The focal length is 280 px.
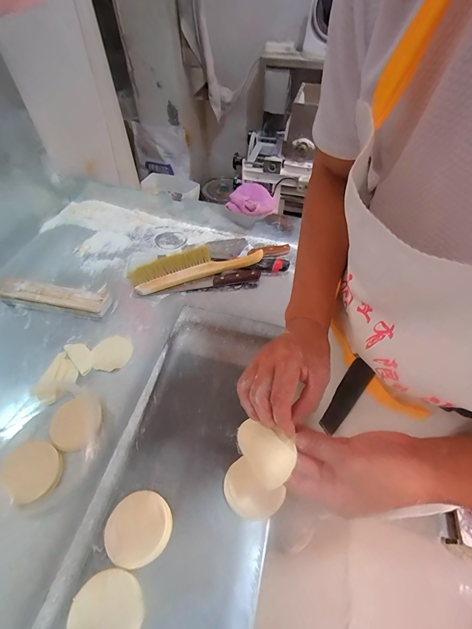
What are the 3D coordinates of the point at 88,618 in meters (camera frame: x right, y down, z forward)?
(-0.180, 0.372, 0.347)

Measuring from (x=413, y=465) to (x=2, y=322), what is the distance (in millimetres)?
832

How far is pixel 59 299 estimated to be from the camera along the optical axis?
67.1 cm

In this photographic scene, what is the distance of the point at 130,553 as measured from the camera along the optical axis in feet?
1.27

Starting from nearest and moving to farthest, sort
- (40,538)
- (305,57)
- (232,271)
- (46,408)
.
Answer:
1. (40,538)
2. (46,408)
3. (232,271)
4. (305,57)

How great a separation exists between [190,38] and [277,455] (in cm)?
209.5

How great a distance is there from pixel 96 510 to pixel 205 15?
2125 millimetres

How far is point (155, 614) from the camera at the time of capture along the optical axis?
359mm

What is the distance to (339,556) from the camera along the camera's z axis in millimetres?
1093

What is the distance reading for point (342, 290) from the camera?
16.30 inches

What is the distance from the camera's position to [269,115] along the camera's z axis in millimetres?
1789

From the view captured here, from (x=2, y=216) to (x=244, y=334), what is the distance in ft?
3.15

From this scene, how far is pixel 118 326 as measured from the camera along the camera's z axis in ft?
2.18

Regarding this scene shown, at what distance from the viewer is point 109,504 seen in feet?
1.43

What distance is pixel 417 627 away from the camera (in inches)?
38.03

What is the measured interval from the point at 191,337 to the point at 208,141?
7.593 feet

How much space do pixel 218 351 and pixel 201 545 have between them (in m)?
0.32

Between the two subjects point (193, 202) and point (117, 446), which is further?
point (193, 202)

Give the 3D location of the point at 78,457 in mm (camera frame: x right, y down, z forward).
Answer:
(-267, 243, 481)

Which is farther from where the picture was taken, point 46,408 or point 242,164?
point 242,164

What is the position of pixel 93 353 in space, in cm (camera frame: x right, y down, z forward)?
(-30.9, 8.4, 61.3)

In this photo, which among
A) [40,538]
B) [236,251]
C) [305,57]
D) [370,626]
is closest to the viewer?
[40,538]

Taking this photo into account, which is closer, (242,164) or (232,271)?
(232,271)
